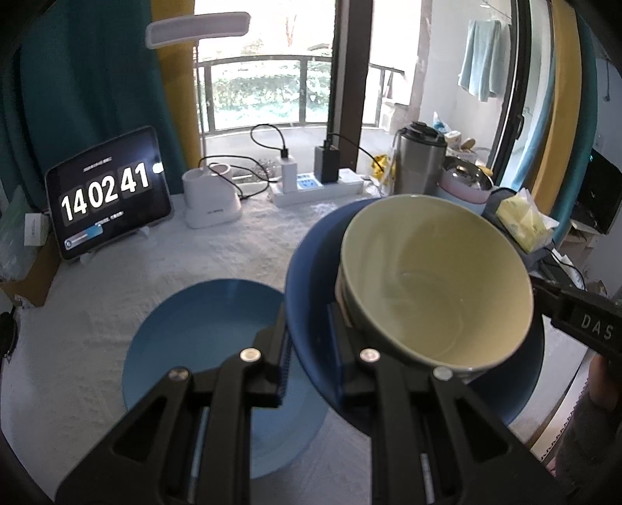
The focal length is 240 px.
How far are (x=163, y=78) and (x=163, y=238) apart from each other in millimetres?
275

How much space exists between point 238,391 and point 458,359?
4.89 inches

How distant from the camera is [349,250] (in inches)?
4.88

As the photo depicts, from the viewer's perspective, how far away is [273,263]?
0.319m

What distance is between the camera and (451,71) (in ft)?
5.166

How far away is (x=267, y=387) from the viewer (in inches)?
2.74

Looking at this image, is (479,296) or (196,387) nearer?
(196,387)

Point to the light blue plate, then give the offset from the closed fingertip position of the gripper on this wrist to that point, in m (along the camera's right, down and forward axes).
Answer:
(206, 333), offset (-0.106, 0.052, 0.089)

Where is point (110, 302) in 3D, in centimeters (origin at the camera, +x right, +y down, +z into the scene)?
(-27.1, 7.2, 23.5)

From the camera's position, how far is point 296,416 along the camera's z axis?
14.9cm

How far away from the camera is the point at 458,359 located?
11.2cm

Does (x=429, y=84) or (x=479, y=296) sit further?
(x=429, y=84)

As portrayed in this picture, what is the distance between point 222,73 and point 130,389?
1983mm

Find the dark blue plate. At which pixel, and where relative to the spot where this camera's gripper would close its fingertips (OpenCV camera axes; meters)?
(311, 279), offset (0.001, -0.019, -0.006)

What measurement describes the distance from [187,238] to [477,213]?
0.510 metres

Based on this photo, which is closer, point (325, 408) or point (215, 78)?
point (325, 408)

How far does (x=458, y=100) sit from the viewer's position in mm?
1823

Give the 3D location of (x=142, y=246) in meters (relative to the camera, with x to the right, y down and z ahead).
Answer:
(-0.273, -0.006, 0.320)

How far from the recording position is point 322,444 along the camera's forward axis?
0.155 metres

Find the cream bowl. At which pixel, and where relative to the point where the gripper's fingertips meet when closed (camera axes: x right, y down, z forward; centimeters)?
(435, 283), offset (9.4, -1.0, 2.8)
